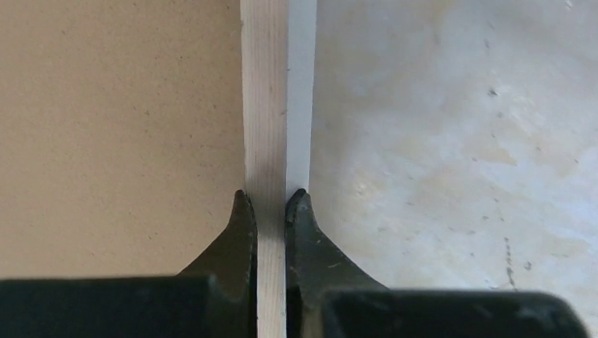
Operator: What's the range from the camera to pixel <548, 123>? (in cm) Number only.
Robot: 15.7
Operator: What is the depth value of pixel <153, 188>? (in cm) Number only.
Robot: 23.3
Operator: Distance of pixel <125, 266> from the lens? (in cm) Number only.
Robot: 27.0
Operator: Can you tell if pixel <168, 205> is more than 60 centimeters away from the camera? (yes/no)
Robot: no
